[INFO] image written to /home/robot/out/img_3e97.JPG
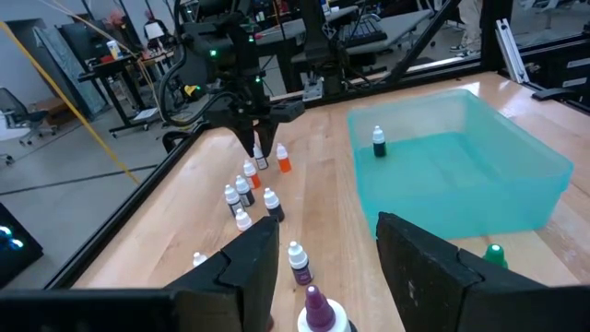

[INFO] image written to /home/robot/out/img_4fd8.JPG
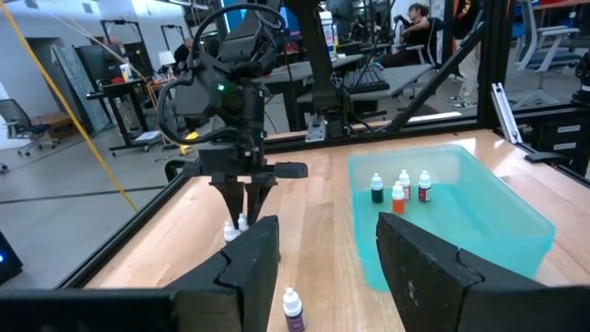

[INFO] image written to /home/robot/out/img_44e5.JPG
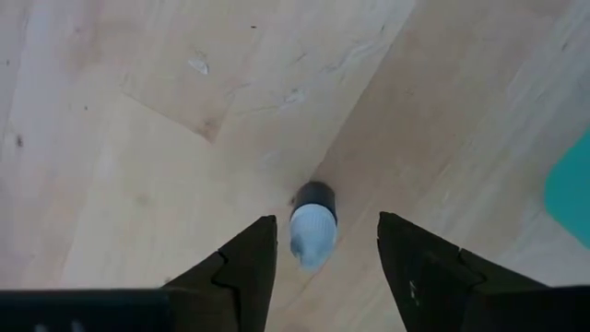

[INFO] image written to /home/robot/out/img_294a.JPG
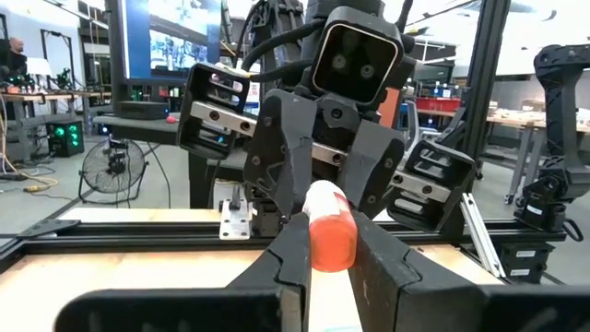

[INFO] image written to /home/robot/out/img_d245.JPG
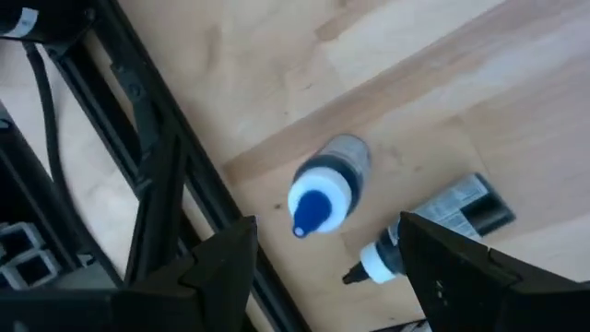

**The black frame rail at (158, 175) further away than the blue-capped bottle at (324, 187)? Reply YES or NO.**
YES

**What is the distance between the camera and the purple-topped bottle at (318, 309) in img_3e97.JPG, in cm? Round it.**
15 centimetres

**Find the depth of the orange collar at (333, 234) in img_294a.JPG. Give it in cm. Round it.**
9 centimetres

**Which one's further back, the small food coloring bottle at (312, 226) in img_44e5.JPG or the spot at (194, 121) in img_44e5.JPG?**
The spot at (194, 121) in img_44e5.JPG

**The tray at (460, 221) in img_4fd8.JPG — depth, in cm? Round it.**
41 centimetres

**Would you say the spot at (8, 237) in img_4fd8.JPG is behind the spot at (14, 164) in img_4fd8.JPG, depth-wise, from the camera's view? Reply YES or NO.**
NO

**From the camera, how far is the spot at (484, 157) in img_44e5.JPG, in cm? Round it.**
13 centimetres

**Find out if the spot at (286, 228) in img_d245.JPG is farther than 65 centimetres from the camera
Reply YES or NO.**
NO

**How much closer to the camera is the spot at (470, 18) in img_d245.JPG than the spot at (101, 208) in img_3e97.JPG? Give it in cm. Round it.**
234 centimetres

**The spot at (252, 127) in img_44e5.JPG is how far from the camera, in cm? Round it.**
14 centimetres

